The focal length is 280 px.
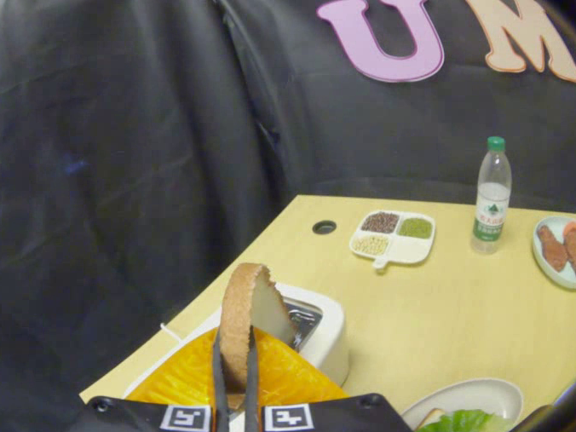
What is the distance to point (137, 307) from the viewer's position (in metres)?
0.660

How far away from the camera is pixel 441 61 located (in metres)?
0.540

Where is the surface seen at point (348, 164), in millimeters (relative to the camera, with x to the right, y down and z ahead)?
(203, -192, 900)

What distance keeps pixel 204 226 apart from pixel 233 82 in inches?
21.29

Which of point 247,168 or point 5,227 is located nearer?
point 5,227

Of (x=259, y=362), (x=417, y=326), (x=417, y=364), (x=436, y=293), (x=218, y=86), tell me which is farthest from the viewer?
(x=218, y=86)

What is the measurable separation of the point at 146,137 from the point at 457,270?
2.624ft

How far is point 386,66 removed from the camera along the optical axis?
0.639m

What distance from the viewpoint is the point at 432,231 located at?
526 millimetres

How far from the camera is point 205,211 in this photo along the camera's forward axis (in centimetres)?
83.1

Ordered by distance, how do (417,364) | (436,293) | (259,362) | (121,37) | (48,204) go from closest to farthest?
1. (259,362)
2. (417,364)
3. (436,293)
4. (48,204)
5. (121,37)

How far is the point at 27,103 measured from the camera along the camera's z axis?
1.212ft

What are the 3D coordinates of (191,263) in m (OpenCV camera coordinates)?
(-0.292, 0.168, 0.805)

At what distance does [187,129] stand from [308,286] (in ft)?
1.964

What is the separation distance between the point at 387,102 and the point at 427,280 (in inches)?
22.32

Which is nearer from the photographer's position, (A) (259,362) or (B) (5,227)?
(A) (259,362)

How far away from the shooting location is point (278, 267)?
0.561m

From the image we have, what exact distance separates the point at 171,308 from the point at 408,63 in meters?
1.063

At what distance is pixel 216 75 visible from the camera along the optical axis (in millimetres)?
759

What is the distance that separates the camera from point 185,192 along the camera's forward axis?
0.766 m

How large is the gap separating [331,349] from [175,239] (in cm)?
66.1

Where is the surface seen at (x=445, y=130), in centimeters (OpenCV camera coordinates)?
(45.1, -26.9, 66.1)

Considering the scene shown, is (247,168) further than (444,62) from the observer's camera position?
Yes
